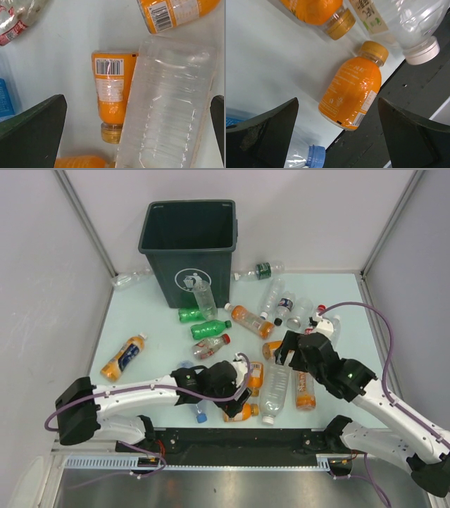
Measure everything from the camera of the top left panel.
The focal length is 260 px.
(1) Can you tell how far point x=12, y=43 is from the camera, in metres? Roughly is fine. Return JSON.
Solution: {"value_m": 0.45}
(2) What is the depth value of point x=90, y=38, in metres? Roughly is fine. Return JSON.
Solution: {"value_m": 0.38}
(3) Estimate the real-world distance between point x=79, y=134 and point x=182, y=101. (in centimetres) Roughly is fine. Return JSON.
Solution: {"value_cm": 20}
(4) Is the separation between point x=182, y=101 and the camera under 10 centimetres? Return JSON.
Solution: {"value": false}
